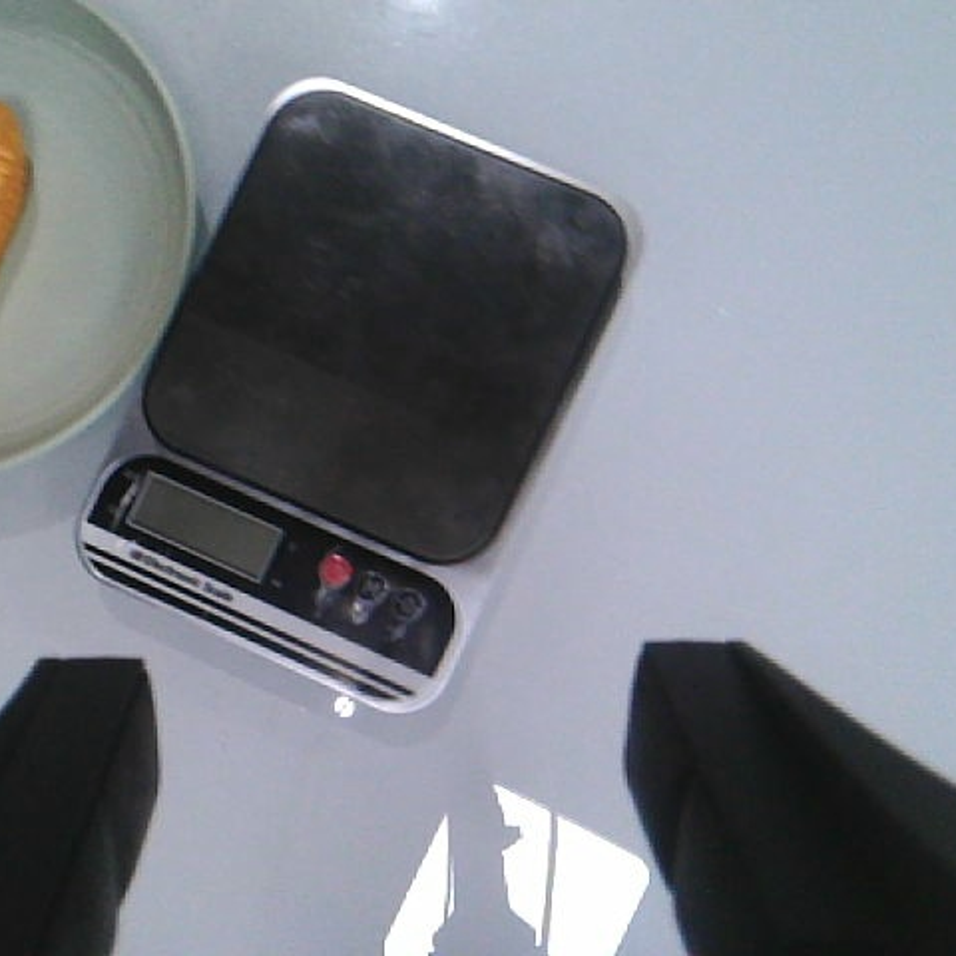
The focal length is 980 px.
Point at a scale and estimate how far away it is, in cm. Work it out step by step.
Pixel: (389, 319)
Edges: (245, 644), (474, 138)
Size in pixels = √((474 − 245)² + (644 − 138)²) = 555 px
Real size ≈ 19.7 cm
Depth = focal length × real size / size in pixels = 980 × 19.7 / 555 = 34.8 cm
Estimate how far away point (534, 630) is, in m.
0.37
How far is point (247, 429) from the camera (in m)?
0.34
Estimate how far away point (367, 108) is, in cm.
34.4
